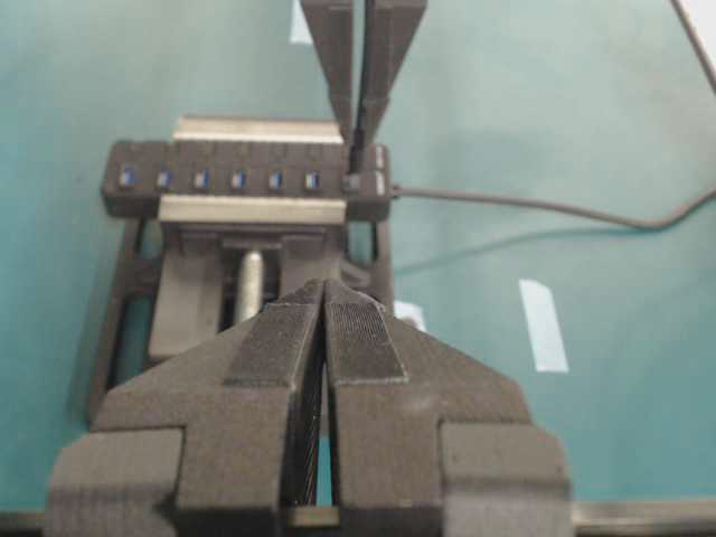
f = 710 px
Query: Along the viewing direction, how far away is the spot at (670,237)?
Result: About 0.445 m
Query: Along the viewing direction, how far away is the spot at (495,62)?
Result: About 0.537 m
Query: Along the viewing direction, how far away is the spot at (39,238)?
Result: About 0.419 m
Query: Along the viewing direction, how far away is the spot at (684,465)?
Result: About 0.358 m
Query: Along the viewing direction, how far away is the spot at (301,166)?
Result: About 0.396 m
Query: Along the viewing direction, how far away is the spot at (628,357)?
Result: About 0.393 m
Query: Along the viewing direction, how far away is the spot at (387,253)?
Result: About 0.414 m
